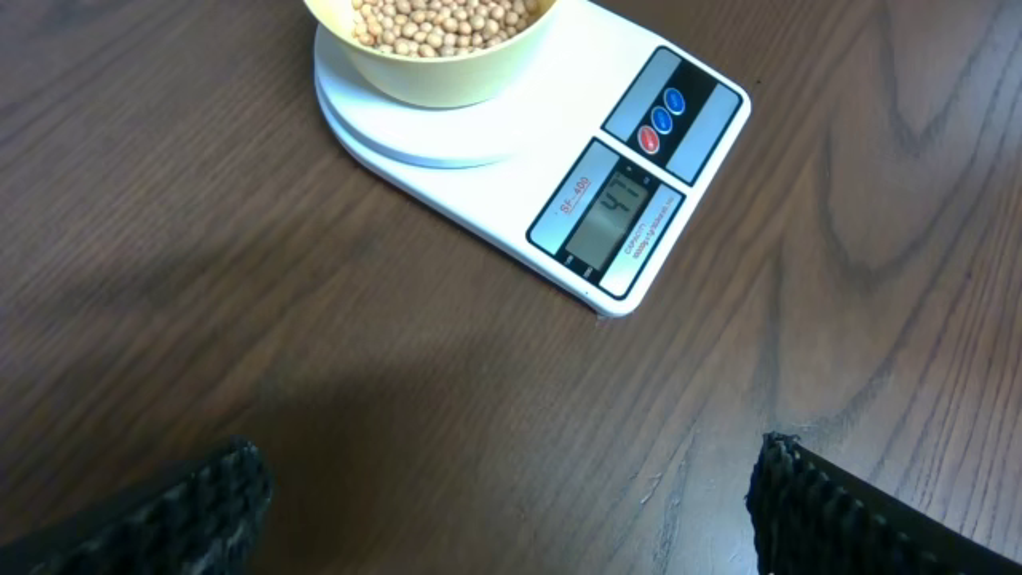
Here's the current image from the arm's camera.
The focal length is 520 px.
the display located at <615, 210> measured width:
2.0 centimeters
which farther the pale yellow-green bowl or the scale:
The scale
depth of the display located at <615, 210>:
25.1 centimeters
